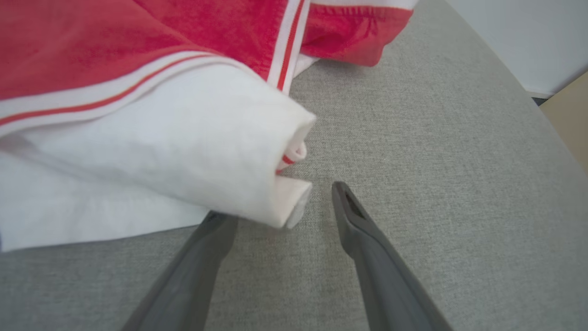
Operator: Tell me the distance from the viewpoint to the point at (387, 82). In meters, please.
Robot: 0.163 meters
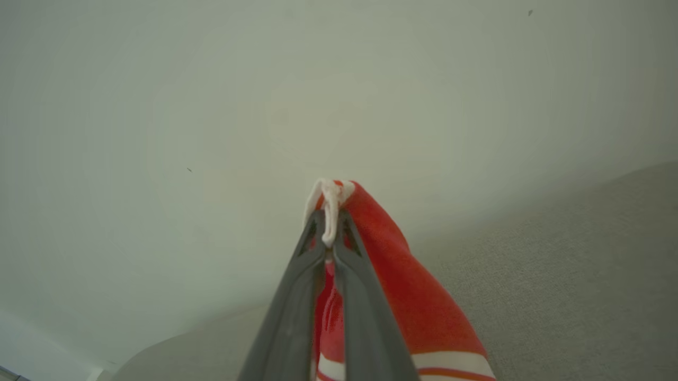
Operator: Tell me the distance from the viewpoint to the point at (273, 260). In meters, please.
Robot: 0.549 meters
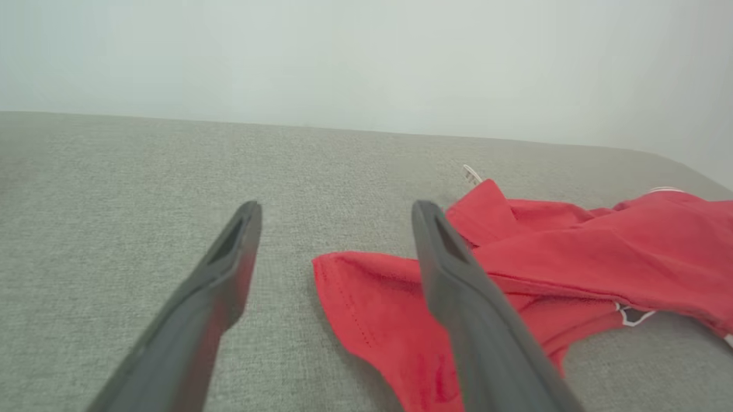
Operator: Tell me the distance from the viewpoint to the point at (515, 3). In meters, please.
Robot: 0.573 meters
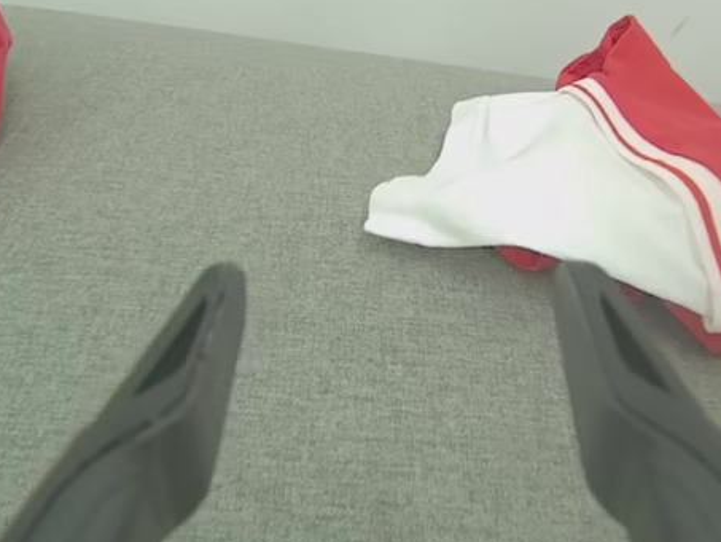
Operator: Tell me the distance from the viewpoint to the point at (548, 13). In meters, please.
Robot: 0.592 meters
